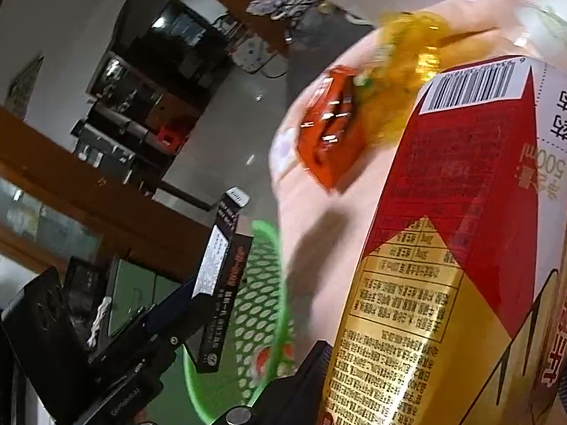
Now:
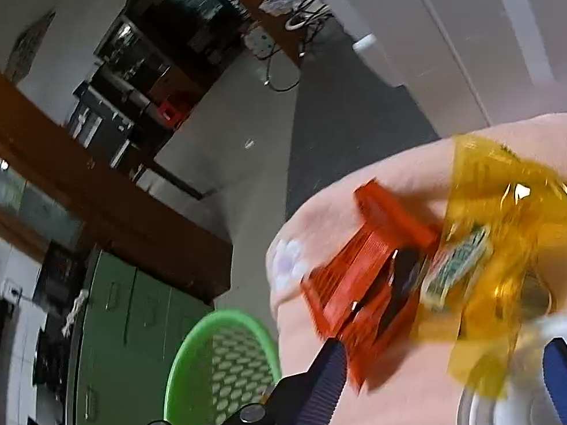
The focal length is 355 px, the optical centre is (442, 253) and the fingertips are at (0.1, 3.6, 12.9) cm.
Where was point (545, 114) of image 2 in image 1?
[440, 2]
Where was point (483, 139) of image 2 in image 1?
[396, 16]
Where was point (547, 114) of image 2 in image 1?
[440, 2]
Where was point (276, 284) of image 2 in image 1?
[278, 168]
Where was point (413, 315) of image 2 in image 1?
[365, 127]
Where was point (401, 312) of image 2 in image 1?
[356, 122]
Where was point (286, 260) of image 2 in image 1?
[285, 146]
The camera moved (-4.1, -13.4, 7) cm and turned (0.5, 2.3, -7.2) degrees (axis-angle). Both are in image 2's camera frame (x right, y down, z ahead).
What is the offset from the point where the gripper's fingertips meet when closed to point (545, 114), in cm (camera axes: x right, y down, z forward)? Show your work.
Match in image 1: (440, 2)
Lens distortion: too large to triangulate
Depth ≈ 17.7 cm
Right of the camera ≈ 5.7 cm
Down from the camera ≈ -7.5 cm
From the fingertips = (right, down, depth) − fingertips = (5.7, -7.5, 17.7) − (0.1, 3.6, 12.9) = (5.6, -11.1, 4.8) cm
Between the fingers? no
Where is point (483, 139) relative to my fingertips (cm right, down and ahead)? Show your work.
Match in image 1: (396, 16)
Lens distortion: too large to triangulate
Depth ≈ 16.1 cm
Right of the camera ≈ 2.0 cm
Down from the camera ≈ -5.4 cm
From the fingertips = (right, down, depth) − fingertips = (2.0, -5.4, 16.1) − (0.1, 3.6, 12.9) = (1.9, -9.0, 3.2) cm
Between the fingers? no
